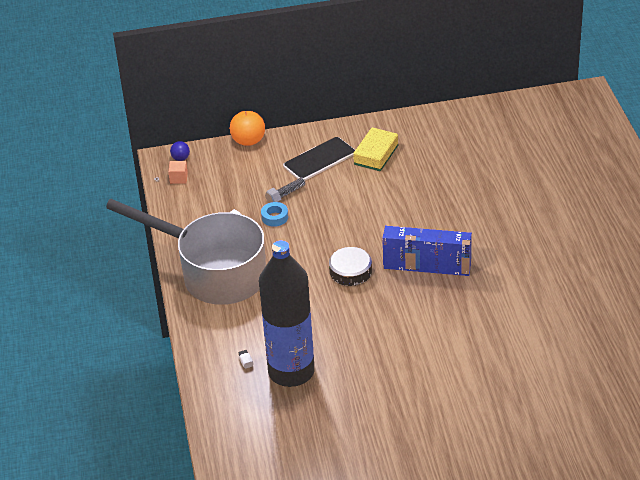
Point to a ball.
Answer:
[179, 151]

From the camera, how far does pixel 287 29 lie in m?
3.60

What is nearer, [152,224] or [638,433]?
[638,433]

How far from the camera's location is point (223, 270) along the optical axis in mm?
3049

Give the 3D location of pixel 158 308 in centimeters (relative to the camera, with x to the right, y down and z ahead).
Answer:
(-41.6, 17.6, 408.4)

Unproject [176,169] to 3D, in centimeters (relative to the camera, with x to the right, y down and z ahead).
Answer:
(-30.6, -15.0, 337.8)

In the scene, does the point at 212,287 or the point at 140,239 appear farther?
the point at 140,239

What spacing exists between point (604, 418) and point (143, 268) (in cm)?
183.0

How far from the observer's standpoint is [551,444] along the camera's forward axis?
280.6 centimetres

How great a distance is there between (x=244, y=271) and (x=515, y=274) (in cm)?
53.7

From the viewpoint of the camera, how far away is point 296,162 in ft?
11.22

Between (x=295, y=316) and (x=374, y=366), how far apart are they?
0.23 metres

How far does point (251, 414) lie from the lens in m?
2.89

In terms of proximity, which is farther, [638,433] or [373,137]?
[373,137]

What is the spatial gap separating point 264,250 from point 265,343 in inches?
10.63

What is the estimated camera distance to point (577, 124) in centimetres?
348.4

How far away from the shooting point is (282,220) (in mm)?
3276

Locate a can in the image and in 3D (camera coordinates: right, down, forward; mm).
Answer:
(350, 266), at (60, 52, 3126)

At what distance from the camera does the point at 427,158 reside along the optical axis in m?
3.42
